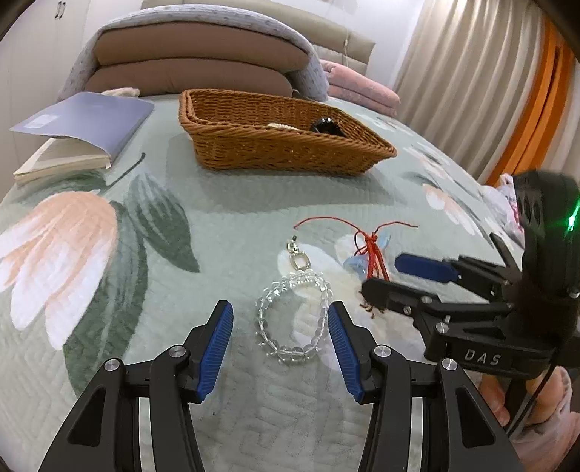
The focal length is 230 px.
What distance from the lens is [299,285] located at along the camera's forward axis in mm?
165

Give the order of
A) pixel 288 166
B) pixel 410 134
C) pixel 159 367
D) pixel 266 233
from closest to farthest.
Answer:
pixel 159 367
pixel 266 233
pixel 288 166
pixel 410 134

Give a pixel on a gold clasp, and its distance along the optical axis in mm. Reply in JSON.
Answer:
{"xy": [298, 260], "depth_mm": 181}

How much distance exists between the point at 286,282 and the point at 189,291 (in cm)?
6.8

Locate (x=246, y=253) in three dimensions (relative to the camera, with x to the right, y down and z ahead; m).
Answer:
(-0.033, 0.013, 0.172)

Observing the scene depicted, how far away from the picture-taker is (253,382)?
0.353 ft

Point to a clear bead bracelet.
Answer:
(293, 319)

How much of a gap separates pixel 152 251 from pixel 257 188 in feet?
0.419

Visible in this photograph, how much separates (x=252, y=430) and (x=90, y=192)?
0.246 meters

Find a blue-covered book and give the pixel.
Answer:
(79, 130)

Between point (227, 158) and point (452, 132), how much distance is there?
205.5 cm

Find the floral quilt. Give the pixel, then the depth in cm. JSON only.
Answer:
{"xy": [136, 251], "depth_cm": 14.3}

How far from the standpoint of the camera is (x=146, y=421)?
0.235 feet

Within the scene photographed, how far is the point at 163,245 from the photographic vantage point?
154 mm

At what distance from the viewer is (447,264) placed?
16.1 cm

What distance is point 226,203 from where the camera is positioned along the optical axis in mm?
208

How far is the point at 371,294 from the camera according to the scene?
14.7cm

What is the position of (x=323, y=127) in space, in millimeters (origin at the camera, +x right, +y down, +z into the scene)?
(49, -158, 312)

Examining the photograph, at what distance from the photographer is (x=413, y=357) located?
0.142m

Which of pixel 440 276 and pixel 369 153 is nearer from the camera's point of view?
pixel 440 276

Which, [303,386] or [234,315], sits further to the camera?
[234,315]

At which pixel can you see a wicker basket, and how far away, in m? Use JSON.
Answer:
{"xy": [287, 146], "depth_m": 0.237}
